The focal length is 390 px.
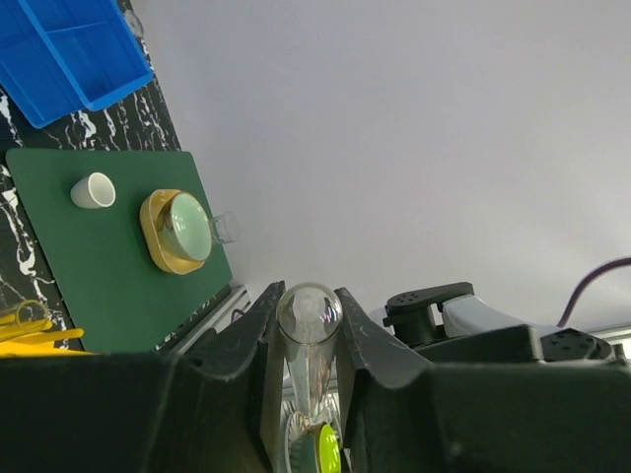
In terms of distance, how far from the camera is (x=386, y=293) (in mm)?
878

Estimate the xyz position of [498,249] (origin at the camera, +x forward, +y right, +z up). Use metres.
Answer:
(0.820, 0.389, -0.021)

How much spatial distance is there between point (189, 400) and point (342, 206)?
0.83 m

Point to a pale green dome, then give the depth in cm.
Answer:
(187,225), 63.2 cm

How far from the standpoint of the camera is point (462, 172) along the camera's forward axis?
2.615ft

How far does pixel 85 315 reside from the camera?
1.525 ft

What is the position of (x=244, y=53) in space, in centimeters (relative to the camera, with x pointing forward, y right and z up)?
(81.7, -15.6, 39.9)

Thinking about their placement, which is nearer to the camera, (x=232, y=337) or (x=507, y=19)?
(x=232, y=337)

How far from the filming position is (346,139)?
2.697 feet

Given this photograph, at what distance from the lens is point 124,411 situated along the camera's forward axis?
0.101 ft

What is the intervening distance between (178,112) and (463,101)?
0.61 m

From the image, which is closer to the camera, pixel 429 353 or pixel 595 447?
pixel 595 447

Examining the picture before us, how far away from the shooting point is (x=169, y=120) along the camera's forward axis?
0.80 metres

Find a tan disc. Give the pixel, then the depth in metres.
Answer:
(156, 245), 0.594 metres

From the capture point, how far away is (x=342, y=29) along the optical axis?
77.6cm

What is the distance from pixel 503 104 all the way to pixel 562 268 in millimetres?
366

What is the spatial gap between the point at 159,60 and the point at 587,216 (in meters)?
0.97

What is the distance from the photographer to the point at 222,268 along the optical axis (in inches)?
33.70

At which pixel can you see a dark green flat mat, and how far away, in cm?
[107, 277], 51.5 cm
